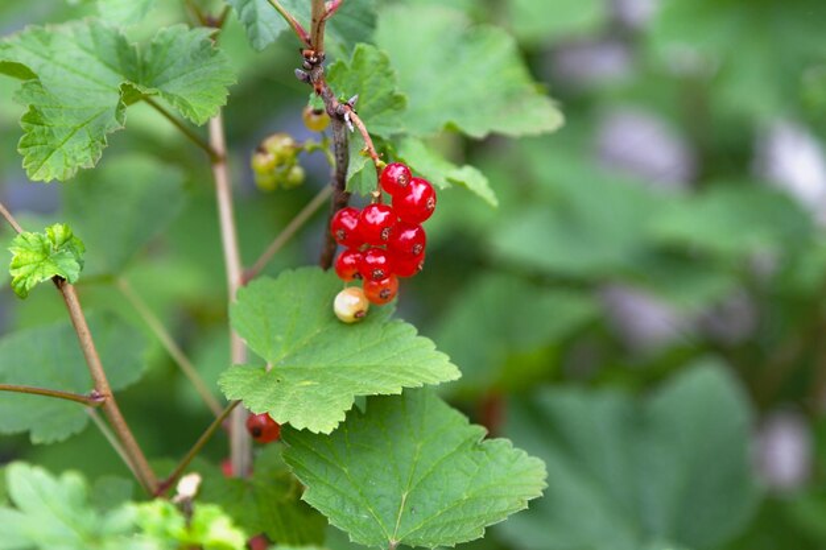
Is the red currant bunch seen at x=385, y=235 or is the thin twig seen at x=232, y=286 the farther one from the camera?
the thin twig
